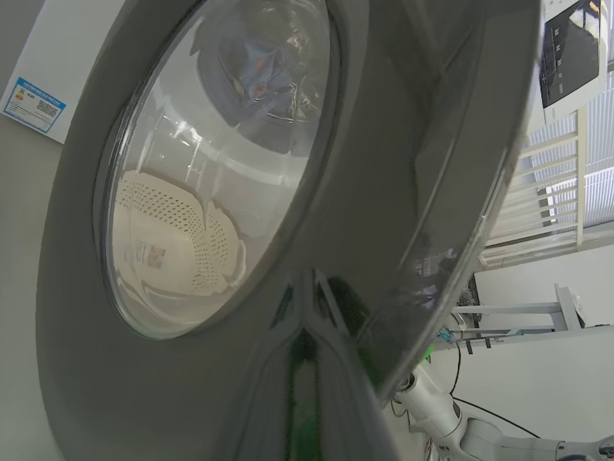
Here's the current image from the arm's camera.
> how far apart the spot at pixel (97, 41) and the spot at pixel (5, 66)
Give it in m.
0.247
> Depth order question: does the spot at pixel (5, 66) come after the spot at pixel (97, 41) going away from the camera? Return a boolean.
true
> Estimate the distance from the camera to the spot at pixel (54, 45). Give it in m.
0.404
> How far is the spot at pixel (2, 368) from where the picture was taken, in m?
0.432
> Which sits further from the lens, the spot at pixel (57, 40) or the spot at pixel (468, 435)?
spot at pixel (468, 435)
> Guess how far the spot at pixel (14, 151) is from the lens. Give it in m.
0.496
> How far is the spot at pixel (54, 45) away from the spot at pixel (14, 151), in m?
0.204
